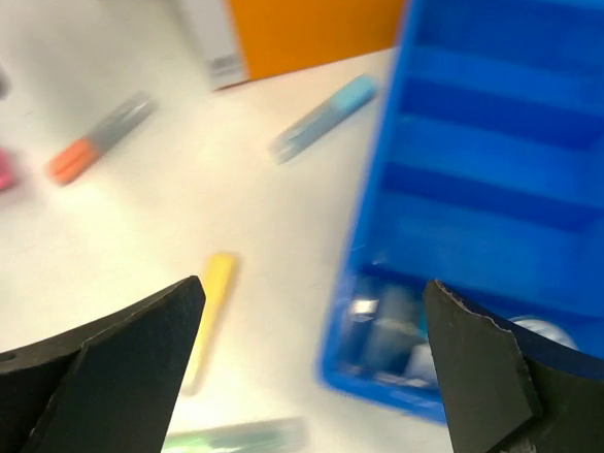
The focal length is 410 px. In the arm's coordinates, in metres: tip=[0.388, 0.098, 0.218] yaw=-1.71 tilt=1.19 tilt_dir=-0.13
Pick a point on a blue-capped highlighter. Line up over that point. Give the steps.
Blue-capped highlighter: pixel (356, 93)
Where the gripper would land: (325, 336)
Gap right in the image: about 0.026 m
Gap up in the image: about 0.224 m
Image right, in the arm's axes = (cos(yaw), sin(yaw)) = (cos(-1.71), sin(-1.71)) = (-0.139, -0.990)
Image up, in the arm's axes = (-sin(yaw), cos(yaw)) = (0.990, -0.139)
Move = gap right * image right + gap up * image up = 0.026 * (-0.139, -0.990) + 0.224 * (0.990, -0.139) = (0.218, -0.057) m
Target = tip + move = (0.388, 0.098) + (0.218, -0.057) = (0.606, 0.041) m
Distance to move = sqrt(0.218^2 + (-0.057)^2) = 0.225 m
Lined up to begin with (within 0.02 m)? 0.225 >= 0.02, so no
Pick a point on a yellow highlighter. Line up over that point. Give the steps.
Yellow highlighter: pixel (221, 268)
Where the gripper would land: (325, 336)
Gap right in the image: about -0.089 m
Gap up in the image: about 0.053 m
Image right, in the arm's axes = (cos(yaw), sin(yaw)) = (cos(-1.71), sin(-1.71)) = (-0.139, -0.990)
Image up, in the arm's axes = (-sin(yaw), cos(yaw)) = (0.990, -0.139)
Move = gap right * image right + gap up * image up = -0.089 * (-0.139, -0.990) + 0.053 * (0.990, -0.139) = (0.065, 0.081) m
Target = tip + move = (0.388, 0.098) + (0.065, 0.081) = (0.453, 0.179) m
Distance to move = sqrt(0.065^2 + 0.081^2) = 0.104 m
Lined up to begin with (within 0.02 m)? 0.104 >= 0.02, so no
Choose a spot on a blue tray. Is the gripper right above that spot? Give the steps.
Blue tray: pixel (481, 119)
Where the gripper would land: (325, 336)
Gap right in the image: about 0.141 m
Gap up in the image: about 0.194 m
Image right, in the arm's axes = (cos(yaw), sin(yaw)) = (cos(-1.71), sin(-1.71)) = (-0.139, -0.990)
Image up, in the arm's axes = (-sin(yaw), cos(yaw)) = (0.990, -0.139)
Move = gap right * image right + gap up * image up = 0.141 * (-0.139, -0.990) + 0.194 * (0.990, -0.139) = (0.172, -0.167) m
Target = tip + move = (0.388, 0.098) + (0.172, -0.167) = (0.560, -0.069) m
Distance to move = sqrt(0.172^2 + (-0.167)^2) = 0.240 m
Lined up (within 0.02 m)? 0.240 >= 0.02, so no
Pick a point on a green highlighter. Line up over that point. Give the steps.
Green highlighter: pixel (255, 440)
Where the gripper would land: (325, 336)
Gap right in the image: about -0.053 m
Gap up in the image: about -0.080 m
Image right, in the arm's axes = (cos(yaw), sin(yaw)) = (cos(-1.71), sin(-1.71)) = (-0.139, -0.990)
Image up, in the arm's axes = (-sin(yaw), cos(yaw)) = (0.990, -0.139)
Move = gap right * image right + gap up * image up = -0.053 * (-0.139, -0.990) + (-0.080) * (0.990, -0.139) = (-0.072, 0.064) m
Target = tip + move = (0.388, 0.098) + (-0.072, 0.064) = (0.316, 0.162) m
Distance to move = sqrt((-0.072)^2 + 0.064^2) = 0.096 m
Lined up to begin with (within 0.02 m)? 0.096 >= 0.02, so no
